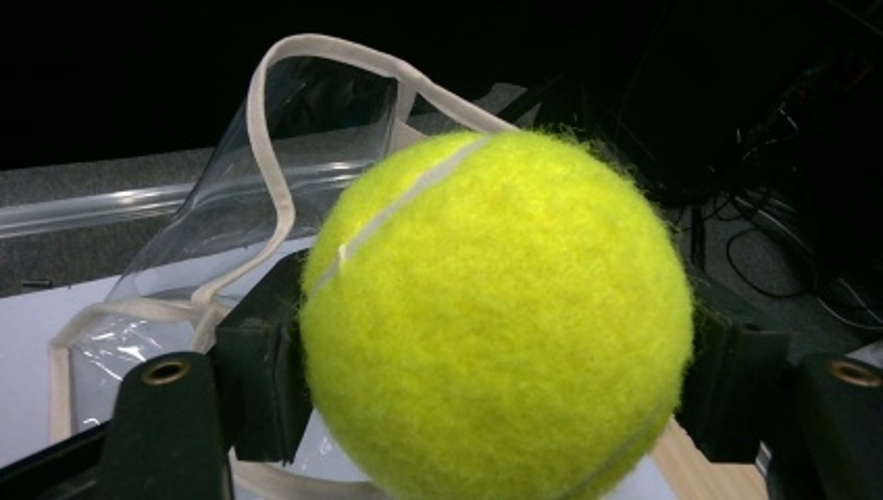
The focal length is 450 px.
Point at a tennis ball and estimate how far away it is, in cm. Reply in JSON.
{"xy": [498, 313], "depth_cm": 6.1}
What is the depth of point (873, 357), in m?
1.220
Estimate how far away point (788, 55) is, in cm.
110.3
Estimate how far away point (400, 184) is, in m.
0.070
